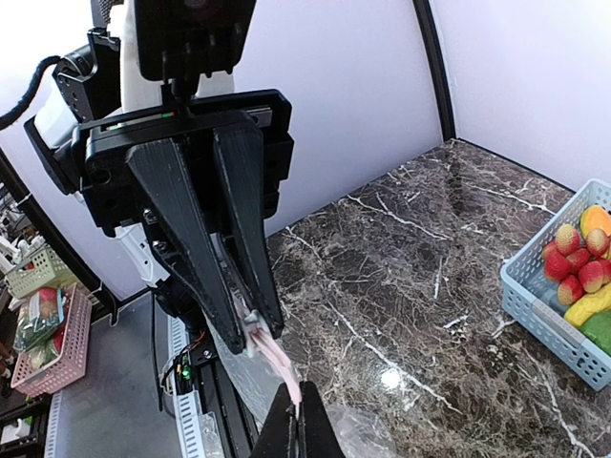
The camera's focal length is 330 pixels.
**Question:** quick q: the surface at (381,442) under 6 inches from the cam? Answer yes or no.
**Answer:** no

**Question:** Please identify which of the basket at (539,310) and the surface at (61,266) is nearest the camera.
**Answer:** the basket at (539,310)

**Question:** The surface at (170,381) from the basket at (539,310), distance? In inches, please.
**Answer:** about 22.5 inches

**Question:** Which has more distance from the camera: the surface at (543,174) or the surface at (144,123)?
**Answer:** the surface at (543,174)

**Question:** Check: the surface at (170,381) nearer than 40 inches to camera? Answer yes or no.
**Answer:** yes

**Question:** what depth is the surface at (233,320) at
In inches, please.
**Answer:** about 3.9 inches

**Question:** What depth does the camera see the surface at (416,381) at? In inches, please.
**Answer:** about 14.7 inches

